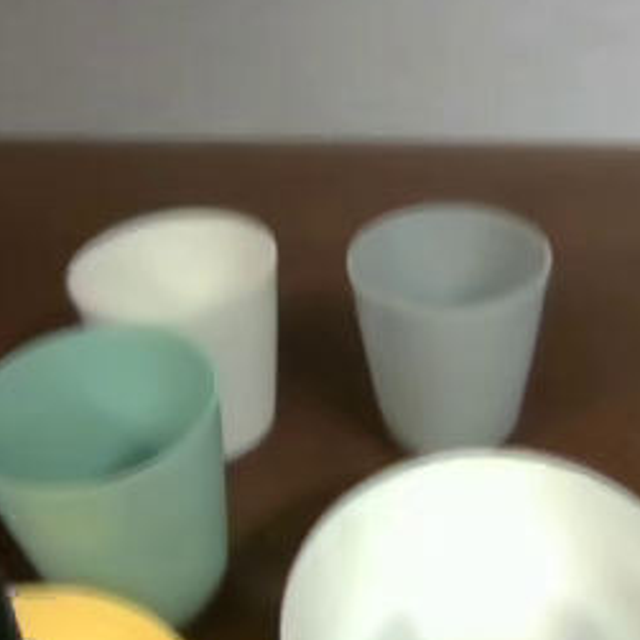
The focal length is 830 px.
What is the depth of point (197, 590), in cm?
27.6
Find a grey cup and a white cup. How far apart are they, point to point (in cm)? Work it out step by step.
Grey cup: pixel (450, 258), depth ≈ 35.4 cm
White cup: pixel (177, 269), depth ≈ 35.2 cm
Difference across the image ≈ 11.6 cm
Depth difference = 35.4 - 35.2 = 0.2 cm
Straight-line distance = √(difference across the image² + depth difference²) = √(11.6² + 0.2²) = 11.6 cm
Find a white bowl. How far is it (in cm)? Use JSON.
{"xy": [501, 628], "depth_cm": 27.6}
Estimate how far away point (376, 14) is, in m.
0.570
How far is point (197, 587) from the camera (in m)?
0.275
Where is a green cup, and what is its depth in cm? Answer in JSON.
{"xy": [93, 450], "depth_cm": 29.8}
